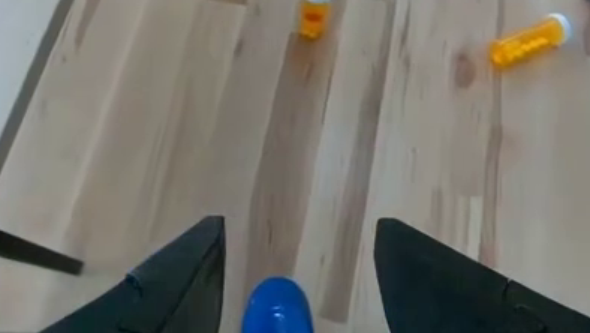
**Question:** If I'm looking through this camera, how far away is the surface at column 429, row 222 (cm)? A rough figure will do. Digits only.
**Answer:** 38

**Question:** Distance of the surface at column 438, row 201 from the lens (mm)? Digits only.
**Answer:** 385

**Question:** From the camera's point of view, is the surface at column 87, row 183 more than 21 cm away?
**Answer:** Yes

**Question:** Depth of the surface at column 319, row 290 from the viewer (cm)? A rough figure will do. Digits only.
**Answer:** 36

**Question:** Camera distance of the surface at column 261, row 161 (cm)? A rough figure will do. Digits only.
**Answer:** 39

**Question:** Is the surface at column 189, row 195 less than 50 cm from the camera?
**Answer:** Yes

